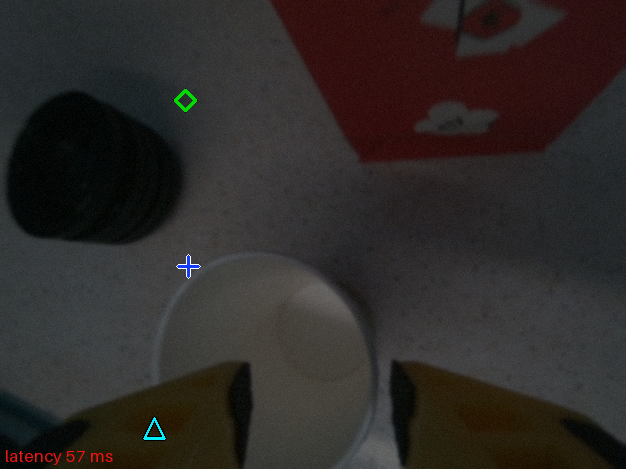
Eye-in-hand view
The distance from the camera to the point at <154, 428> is 72 millimetres.
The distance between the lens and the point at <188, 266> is 275 millimetres.
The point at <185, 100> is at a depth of 288 millimetres.
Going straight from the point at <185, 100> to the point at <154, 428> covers 267 millimetres.
